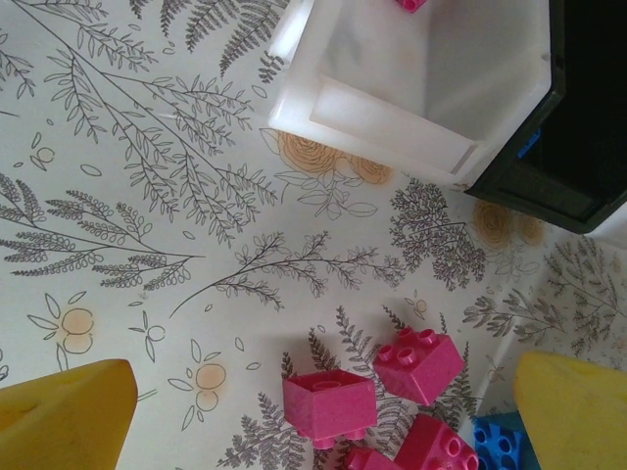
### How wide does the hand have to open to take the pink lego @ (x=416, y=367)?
4.2 cm

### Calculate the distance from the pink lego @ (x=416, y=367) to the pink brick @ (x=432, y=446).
4.8 cm

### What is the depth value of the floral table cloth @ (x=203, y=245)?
17.4 cm

